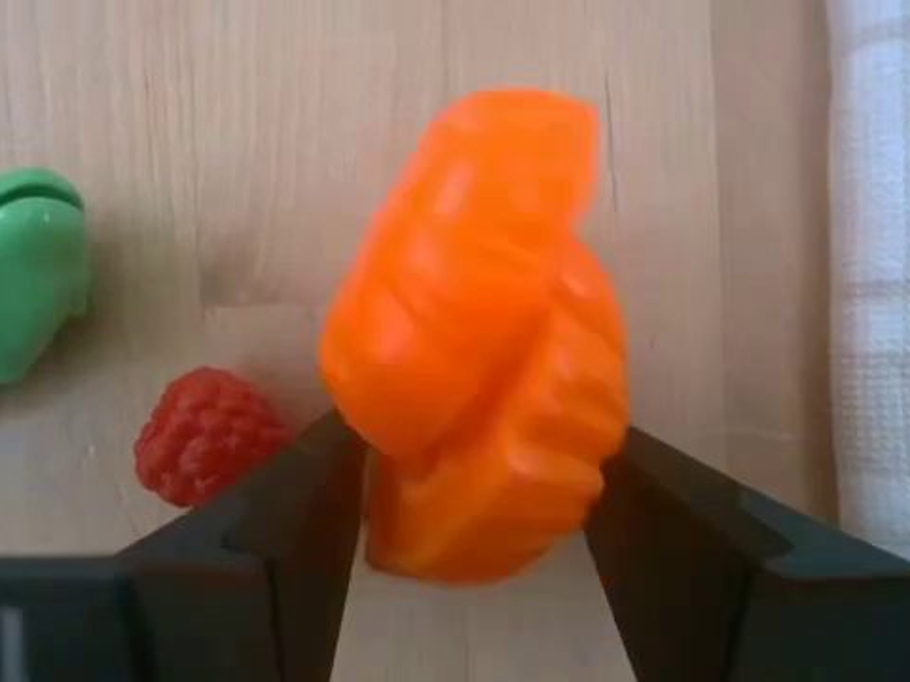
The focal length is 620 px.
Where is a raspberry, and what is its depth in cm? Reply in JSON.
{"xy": [213, 434], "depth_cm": 9.9}
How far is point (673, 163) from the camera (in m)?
0.111
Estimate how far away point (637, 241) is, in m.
0.111
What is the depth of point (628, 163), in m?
0.112
